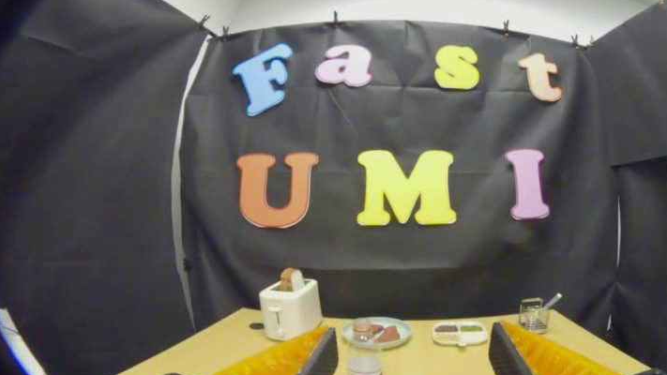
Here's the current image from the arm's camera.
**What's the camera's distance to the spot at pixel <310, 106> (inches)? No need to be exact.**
46 inches

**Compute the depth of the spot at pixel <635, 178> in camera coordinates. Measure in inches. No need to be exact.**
30 inches

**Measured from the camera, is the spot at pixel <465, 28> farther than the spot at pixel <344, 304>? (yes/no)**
yes

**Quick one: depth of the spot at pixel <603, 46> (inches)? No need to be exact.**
35 inches

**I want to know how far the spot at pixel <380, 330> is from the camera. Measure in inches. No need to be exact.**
29 inches

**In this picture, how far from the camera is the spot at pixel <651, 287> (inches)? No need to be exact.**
24 inches

